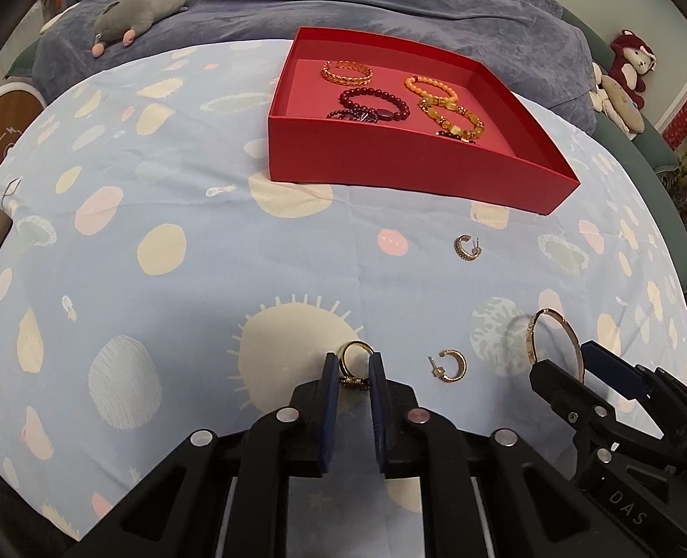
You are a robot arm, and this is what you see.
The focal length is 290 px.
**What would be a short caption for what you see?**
Sorting jewelry on a patterned cloth

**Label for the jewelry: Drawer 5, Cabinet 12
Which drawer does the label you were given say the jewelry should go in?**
The label says the jewelry should go in drawer 5.

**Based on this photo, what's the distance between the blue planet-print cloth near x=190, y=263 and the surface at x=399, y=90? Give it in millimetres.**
about 276 mm

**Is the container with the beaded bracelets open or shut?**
Open

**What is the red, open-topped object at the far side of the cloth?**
A box

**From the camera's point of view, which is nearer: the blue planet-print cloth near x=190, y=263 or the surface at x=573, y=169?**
the blue planet-print cloth near x=190, y=263

